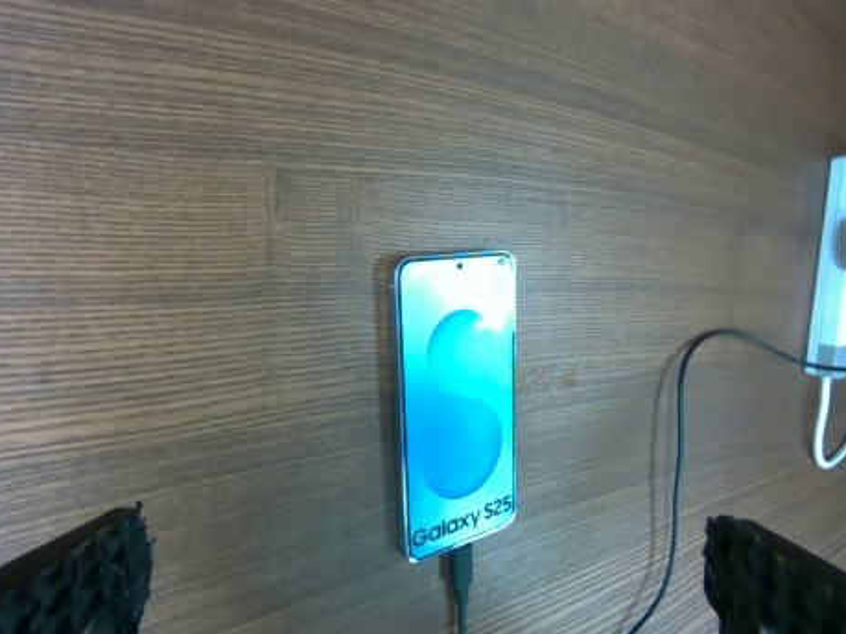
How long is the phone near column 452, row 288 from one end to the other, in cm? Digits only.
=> 14.4
